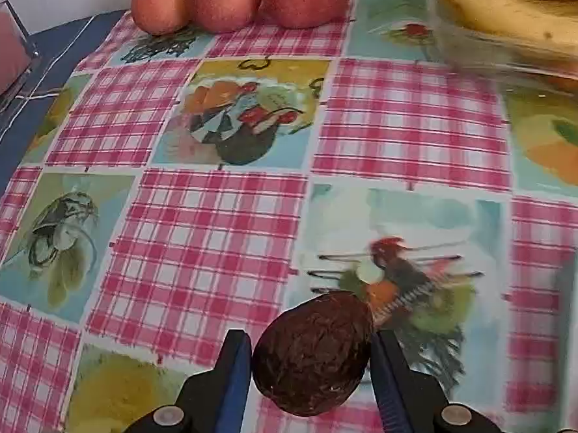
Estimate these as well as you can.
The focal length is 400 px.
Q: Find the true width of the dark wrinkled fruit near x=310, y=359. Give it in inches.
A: About 1.2 inches.
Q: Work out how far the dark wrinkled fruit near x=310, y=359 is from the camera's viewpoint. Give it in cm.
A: About 10.6 centimeters.
